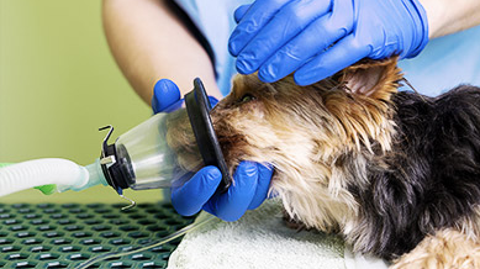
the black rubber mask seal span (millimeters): 88
